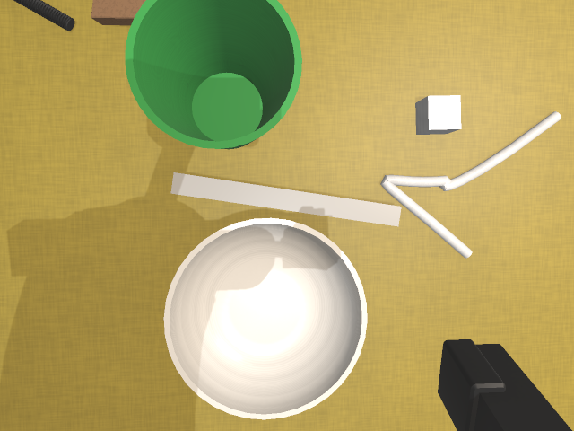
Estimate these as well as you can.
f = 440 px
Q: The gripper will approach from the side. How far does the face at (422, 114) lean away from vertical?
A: ~0 deg
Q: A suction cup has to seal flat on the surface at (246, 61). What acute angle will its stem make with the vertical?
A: ~84 deg
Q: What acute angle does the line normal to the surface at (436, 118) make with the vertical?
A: ~0 deg
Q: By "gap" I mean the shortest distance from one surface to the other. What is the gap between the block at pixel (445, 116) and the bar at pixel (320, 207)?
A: ~1.8 inches
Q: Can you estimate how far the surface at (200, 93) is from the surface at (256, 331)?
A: ~5.8 inches
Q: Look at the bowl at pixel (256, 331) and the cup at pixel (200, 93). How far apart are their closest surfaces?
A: ~1.5 inches
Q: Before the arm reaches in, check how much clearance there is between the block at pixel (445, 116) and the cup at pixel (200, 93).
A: ~3.5 inches
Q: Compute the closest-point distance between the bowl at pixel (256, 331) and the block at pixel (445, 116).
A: ~3.4 inches
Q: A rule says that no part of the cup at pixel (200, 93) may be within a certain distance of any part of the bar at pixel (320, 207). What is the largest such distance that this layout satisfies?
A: ~0.7 inches
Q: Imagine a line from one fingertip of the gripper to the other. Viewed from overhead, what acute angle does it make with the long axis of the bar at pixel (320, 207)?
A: ~9 deg
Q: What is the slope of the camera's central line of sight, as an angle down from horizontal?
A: ~85 deg
